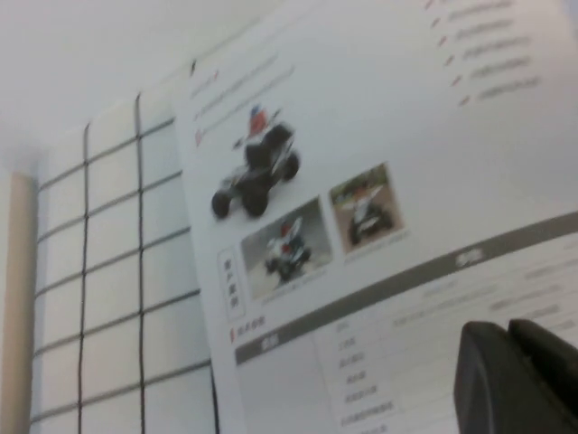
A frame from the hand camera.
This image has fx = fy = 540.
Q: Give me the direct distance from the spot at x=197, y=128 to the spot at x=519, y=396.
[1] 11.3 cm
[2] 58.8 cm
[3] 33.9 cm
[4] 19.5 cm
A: [3] 33.9 cm
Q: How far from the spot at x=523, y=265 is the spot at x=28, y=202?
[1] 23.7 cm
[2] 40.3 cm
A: [2] 40.3 cm
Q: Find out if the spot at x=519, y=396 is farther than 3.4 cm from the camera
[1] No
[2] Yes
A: [2] Yes
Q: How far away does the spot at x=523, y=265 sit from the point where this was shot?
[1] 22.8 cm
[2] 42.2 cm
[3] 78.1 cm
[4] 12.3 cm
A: [1] 22.8 cm
